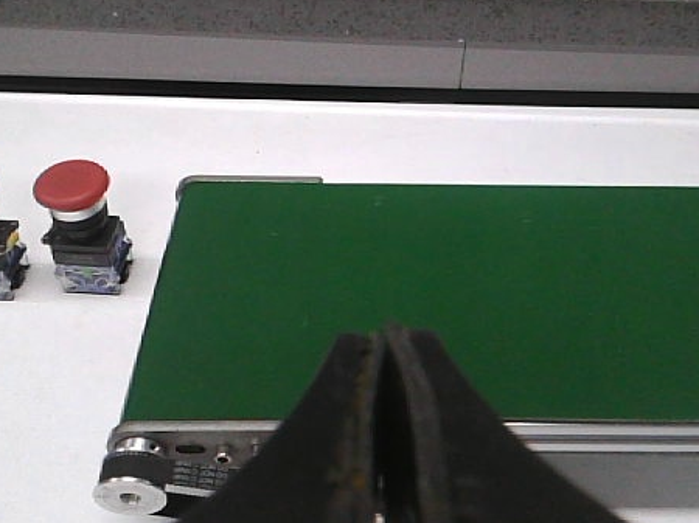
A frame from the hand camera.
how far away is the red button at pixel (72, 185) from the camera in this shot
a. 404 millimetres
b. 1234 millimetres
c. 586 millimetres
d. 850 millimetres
a. 404 millimetres
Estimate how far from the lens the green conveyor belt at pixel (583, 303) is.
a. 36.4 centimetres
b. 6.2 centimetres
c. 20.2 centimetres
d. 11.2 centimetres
a. 36.4 centimetres
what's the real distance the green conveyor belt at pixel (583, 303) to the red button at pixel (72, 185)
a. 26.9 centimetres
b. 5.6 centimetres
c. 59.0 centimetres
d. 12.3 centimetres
a. 26.9 centimetres
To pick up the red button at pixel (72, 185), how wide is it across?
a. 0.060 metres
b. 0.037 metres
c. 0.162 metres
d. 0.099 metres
b. 0.037 metres
